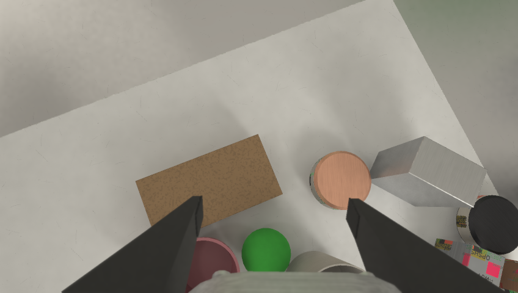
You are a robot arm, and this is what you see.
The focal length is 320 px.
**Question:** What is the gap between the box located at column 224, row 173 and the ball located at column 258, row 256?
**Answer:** 1.3 in

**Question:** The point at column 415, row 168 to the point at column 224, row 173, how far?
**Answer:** 9.3 in

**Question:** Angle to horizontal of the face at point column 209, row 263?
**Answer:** 0°

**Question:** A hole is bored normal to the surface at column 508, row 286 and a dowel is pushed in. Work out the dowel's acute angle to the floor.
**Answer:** 0°

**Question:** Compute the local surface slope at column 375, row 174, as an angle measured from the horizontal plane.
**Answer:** 90°

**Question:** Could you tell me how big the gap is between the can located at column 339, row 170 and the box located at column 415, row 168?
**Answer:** 0.2 in

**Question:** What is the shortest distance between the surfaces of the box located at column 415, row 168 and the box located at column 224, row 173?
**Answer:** 5.5 in

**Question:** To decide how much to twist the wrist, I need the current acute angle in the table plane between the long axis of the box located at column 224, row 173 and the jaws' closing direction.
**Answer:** 23°

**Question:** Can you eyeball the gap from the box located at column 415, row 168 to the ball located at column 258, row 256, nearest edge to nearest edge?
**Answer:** 6.1 in

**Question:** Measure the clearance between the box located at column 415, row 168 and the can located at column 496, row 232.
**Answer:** 2.4 in

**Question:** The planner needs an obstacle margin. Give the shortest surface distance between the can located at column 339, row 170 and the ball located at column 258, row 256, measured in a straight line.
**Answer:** 2.9 in

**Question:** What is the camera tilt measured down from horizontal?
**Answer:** 79°

